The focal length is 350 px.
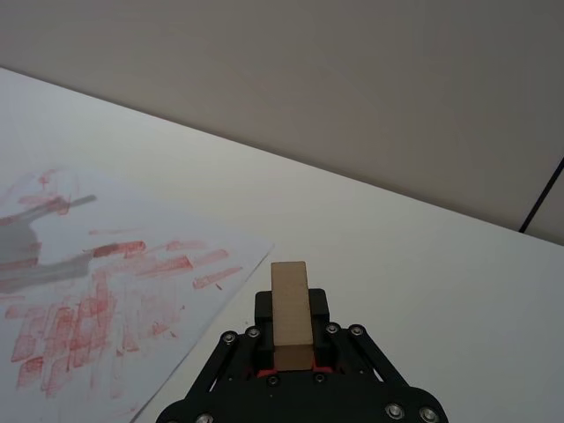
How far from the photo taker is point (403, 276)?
11.40 inches

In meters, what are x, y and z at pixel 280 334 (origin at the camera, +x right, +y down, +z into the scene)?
(-0.001, 0.052, 0.145)

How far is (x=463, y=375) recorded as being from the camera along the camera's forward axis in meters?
0.225

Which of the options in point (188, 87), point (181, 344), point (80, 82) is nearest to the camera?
point (181, 344)

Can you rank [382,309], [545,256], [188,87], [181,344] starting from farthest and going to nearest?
[188,87] > [545,256] > [382,309] > [181,344]

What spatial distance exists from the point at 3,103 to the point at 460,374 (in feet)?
2.124

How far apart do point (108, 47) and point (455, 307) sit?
0.534 metres

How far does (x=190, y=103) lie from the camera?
469mm

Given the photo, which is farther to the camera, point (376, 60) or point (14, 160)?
point (14, 160)

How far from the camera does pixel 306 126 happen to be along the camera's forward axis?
1.354 feet

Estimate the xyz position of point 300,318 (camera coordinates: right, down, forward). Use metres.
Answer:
(0.007, 0.046, 0.149)

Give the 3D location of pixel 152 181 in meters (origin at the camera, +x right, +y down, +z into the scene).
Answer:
(-0.142, -0.033, 0.373)

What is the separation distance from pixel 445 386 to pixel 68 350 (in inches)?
9.54

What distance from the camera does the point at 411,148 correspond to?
373mm

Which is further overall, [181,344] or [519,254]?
[519,254]

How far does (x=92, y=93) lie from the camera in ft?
1.779

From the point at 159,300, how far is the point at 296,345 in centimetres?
14.9

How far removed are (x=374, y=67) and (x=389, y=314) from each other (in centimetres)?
24.1

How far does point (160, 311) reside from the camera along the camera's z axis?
0.812 feet

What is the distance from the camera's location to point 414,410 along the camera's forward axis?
9.5 centimetres

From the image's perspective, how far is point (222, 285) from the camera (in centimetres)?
27.1

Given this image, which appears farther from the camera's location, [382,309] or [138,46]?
[138,46]

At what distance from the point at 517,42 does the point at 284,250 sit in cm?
26.8
